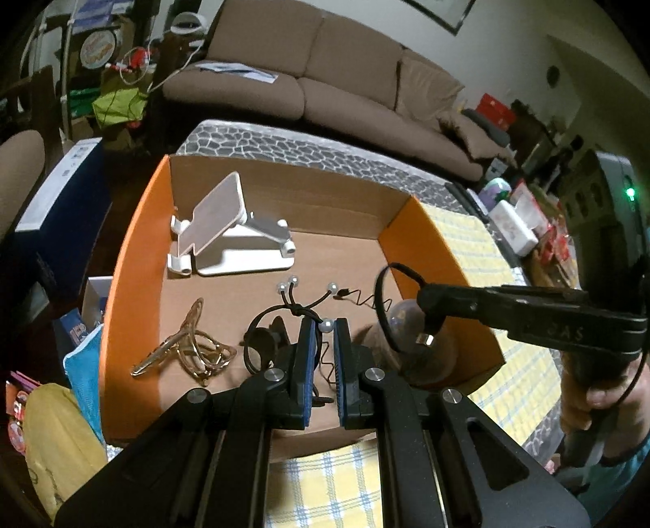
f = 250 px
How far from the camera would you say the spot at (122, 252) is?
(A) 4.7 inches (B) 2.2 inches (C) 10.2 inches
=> A
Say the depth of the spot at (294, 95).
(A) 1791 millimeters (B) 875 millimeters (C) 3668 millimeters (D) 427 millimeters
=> B
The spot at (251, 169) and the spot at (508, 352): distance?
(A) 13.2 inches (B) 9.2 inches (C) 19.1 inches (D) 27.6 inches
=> C
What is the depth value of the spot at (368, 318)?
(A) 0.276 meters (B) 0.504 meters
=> A
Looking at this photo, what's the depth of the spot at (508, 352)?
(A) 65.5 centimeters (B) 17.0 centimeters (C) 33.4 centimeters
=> C
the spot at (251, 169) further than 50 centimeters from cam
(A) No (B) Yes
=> A
